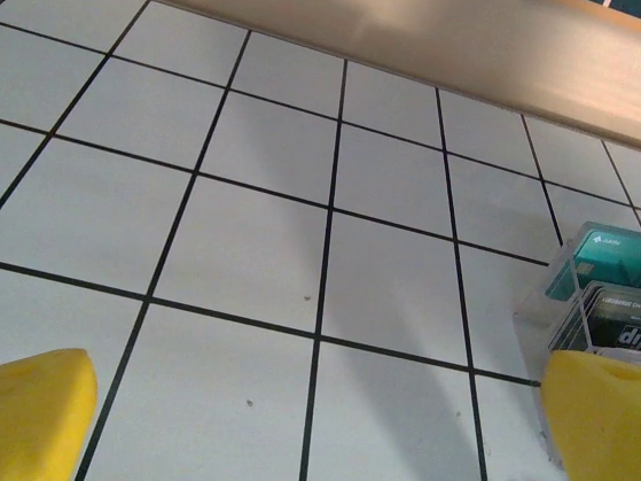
<question>Measure the sideways offset of the teal credit card from the jaws. [cm] Just the number. Count left as positive.</question>
<answer>-18.2</answer>
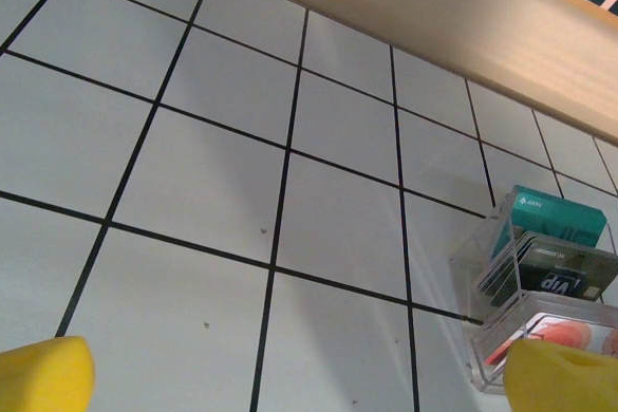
<question>Measure the sideways offset of the teal credit card from the jaws. [cm] Just the number. Use signs: + is left.</question>
<answer>-16.8</answer>
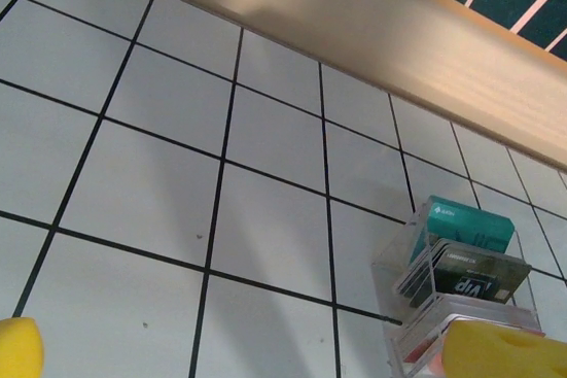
<question>Measure the sideways offset of the teal credit card from the jaws. [cm] Just the number. Count left as positive.</question>
<answer>-15.5</answer>
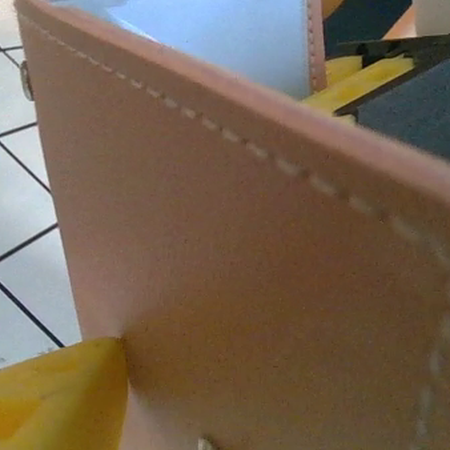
<question>Measure the sideways offset of the tan cover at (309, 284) from the jaws. [cm] Just the number. Positive means left.</question>
<answer>-0.5</answer>
